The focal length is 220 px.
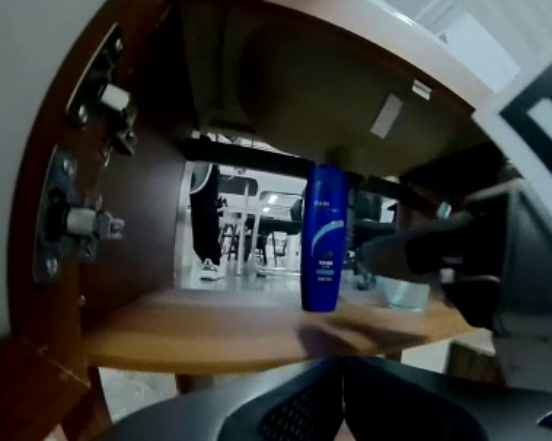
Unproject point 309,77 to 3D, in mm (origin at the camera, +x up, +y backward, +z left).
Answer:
(181, -258, -33)

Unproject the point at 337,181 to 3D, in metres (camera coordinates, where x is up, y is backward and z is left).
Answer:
(0.051, -0.268, -0.074)

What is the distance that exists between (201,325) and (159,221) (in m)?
0.209

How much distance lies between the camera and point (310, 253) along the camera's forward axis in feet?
0.855

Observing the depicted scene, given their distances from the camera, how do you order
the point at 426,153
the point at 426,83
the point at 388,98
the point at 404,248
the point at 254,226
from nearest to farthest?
the point at 404,248 → the point at 426,83 → the point at 388,98 → the point at 426,153 → the point at 254,226

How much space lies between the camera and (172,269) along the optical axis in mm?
438

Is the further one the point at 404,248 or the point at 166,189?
the point at 166,189

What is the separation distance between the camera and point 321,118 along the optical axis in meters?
0.302

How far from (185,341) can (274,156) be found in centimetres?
41.1

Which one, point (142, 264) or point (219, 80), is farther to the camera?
point (219, 80)

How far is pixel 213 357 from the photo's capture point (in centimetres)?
14.5

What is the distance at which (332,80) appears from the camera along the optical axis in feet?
0.830

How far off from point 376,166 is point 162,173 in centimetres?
34.8

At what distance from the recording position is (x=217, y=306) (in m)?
0.281

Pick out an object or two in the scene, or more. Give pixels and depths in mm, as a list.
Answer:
- wooden shelf [207, 325]: 210 mm

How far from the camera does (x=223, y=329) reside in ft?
0.664

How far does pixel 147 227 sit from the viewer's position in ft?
1.012

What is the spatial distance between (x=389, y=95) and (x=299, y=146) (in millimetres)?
162
